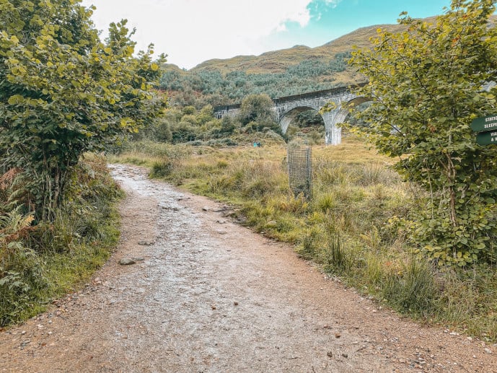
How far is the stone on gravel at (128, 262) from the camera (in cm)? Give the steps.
Opposite edges: (118, 261), (135, 261)
Actual size ≈ 28.3 cm
Size in the image = 135 - 118 = 17 px
Focal length ≈ 280 px
Distance from the camera = focal length * actual size / size in the image = 280 * 28.3 / 17 = 466.1 cm
